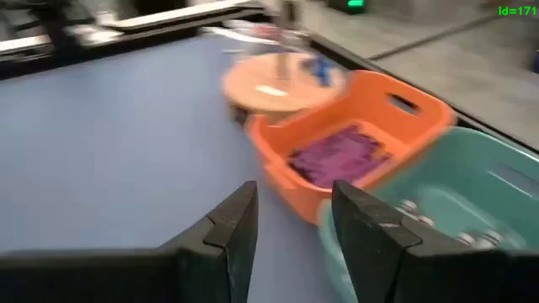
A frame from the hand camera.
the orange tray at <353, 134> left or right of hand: right
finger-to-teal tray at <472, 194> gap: 18.6 centimetres
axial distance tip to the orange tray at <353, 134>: 17.3 centimetres
